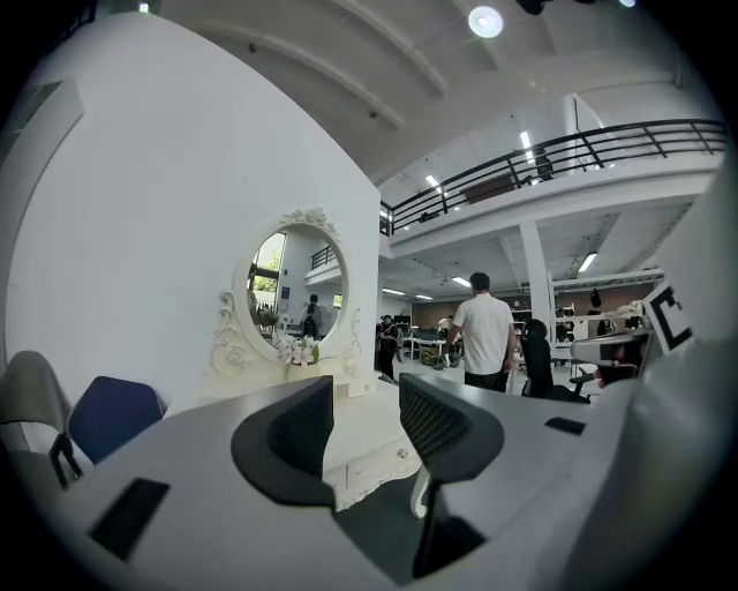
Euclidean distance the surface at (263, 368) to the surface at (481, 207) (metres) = 3.0
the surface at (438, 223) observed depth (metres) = 2.6
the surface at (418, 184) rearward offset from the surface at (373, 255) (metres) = 3.6
